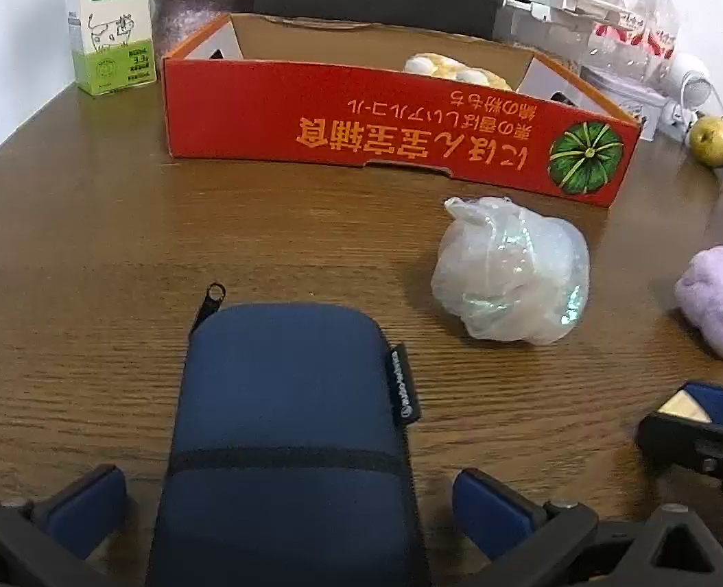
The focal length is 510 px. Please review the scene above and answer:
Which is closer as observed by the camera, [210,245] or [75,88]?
[210,245]

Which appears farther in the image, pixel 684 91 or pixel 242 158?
pixel 684 91

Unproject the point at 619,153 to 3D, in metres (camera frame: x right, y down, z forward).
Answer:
(0.187, -0.103, 0.326)

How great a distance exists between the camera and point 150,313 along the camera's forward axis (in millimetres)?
204

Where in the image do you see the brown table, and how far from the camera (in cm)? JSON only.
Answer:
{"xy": [19, 316], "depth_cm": 19.2}

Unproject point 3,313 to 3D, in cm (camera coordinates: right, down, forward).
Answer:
(-16.2, 0.5, 19.3)

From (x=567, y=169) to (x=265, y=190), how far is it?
0.682ft

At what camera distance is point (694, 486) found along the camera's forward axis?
6.64 inches

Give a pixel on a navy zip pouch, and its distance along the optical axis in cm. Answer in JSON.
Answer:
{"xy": [293, 398], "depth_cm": 14.4}

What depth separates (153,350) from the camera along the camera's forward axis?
0.618 feet

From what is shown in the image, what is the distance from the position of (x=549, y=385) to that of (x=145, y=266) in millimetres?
192

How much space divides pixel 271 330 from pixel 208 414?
1.48 inches

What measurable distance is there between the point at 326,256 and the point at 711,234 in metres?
0.356

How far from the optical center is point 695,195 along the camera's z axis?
44.8cm

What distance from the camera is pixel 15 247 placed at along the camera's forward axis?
9.18 inches

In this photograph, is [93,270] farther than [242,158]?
No

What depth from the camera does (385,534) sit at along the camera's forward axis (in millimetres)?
118

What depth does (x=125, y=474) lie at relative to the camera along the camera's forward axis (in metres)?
0.144

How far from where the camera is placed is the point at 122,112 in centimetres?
39.9
